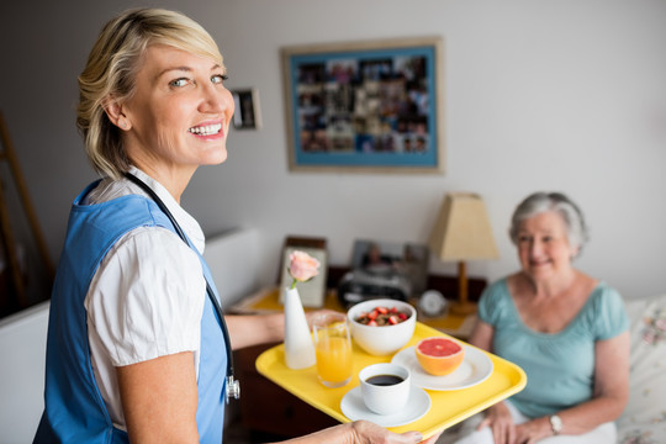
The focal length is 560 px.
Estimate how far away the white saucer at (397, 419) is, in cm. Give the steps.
Endpoints: (340, 406), (430, 406)
Actual size ≈ 18.9 cm
Size in the image = 430 - 340 = 90 px
Depth = focal length · actual size / size in the image = 560 · 18.9 / 90 = 117.6 cm
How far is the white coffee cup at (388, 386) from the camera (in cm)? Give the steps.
Endpoints: (360, 386), (411, 386)
Actual size ≈ 10.4 cm
Size in the image = 411 - 360 = 51 px
Depth = focal length · actual size / size in the image = 560 · 10.4 / 51 = 114.2 cm
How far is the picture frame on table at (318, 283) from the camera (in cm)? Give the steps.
Endpoints: (307, 236), (307, 308)
Actual size ≈ 33.8 cm
Size in the image = 308 - 236 = 72 px
Depth = focal length · actual size / size in the image = 560 · 33.8 / 72 = 262.9 cm
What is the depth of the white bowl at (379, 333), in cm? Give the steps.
Endpoints: (346, 321), (416, 321)
Actual size ≈ 17.1 cm
Size in the image = 416 - 346 = 70 px
Depth = focal length · actual size / size in the image = 560 · 17.1 / 70 = 136.8 cm
